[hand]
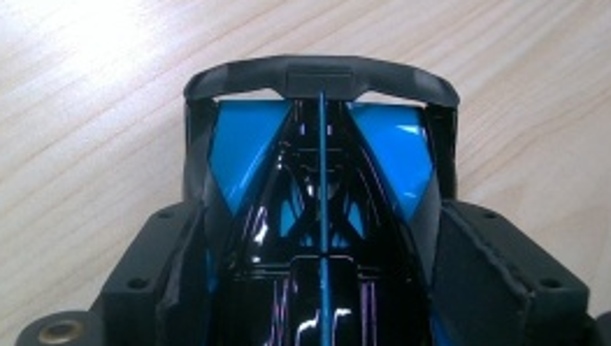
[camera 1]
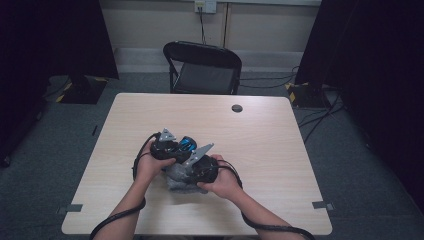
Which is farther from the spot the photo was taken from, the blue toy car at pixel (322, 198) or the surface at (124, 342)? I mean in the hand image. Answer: the blue toy car at pixel (322, 198)
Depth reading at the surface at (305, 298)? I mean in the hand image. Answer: 8.7 centimeters
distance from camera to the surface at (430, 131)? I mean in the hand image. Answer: 11.7 centimeters
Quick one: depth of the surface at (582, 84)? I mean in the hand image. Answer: 18.6 centimeters
